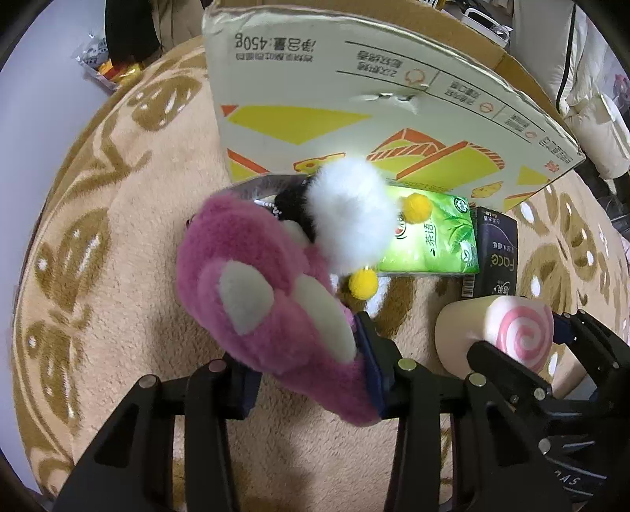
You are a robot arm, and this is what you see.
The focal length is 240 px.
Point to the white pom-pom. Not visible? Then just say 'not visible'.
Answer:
<350, 216>
